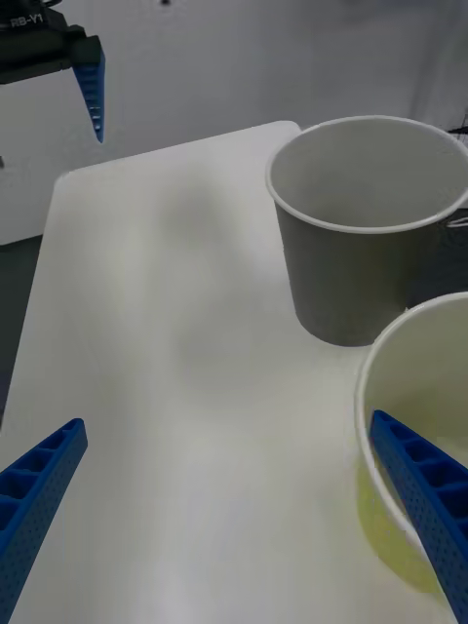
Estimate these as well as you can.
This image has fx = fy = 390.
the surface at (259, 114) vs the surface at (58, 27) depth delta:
4.5 ft
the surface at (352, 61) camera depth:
5.5 ft
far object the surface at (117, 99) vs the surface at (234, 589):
The surface at (117, 99)
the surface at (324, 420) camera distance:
1.6 ft
